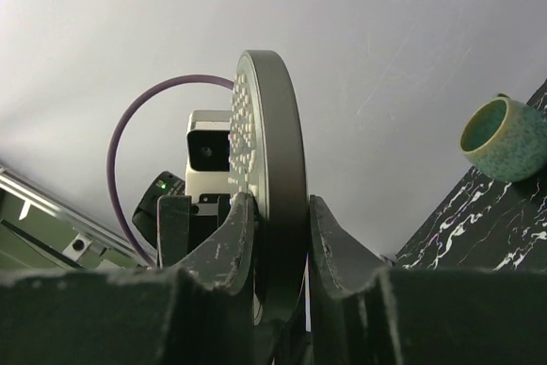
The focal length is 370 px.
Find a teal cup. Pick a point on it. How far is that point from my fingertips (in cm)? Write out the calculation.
Where the fingertips would meet: at (287, 199), depth ≈ 14.9 cm
Teal cup: at (508, 140), depth ≈ 45.8 cm
Ahead = object depth − fingertip depth = 45.8 − 14.9 = 30.9 cm
Right of the fingertips ≈ 27.4 cm
Down from the fingertips ≈ -3.3 cm
Straight-line distance = √(ahead² + right² + down²) = √(30.9² + 27.4² + (-3.3)²) = 41.4 cm
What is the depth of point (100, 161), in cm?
79.6
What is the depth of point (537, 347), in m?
0.029
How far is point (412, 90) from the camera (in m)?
0.653
